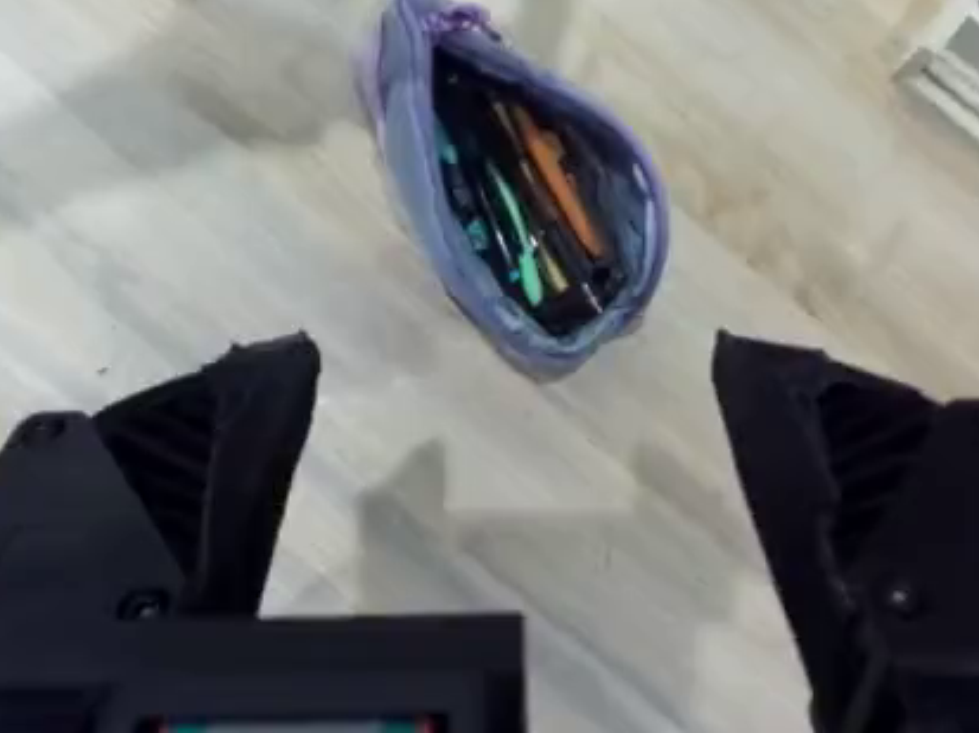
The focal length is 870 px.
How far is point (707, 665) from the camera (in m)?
0.462
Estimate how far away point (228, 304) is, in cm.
47.5
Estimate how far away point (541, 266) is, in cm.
46.9
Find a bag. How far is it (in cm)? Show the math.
Position in the image: (539, 221)
Edges: (380, 31), (634, 322)
Size in pixels = sqrt((634 - 380)^2 + (322 - 31)^2) = 386 px
Actual size: about 20.3 cm
Distance = focal length * actual size / size in pixels = 870 * 20.3 / 386 = 45.8 cm
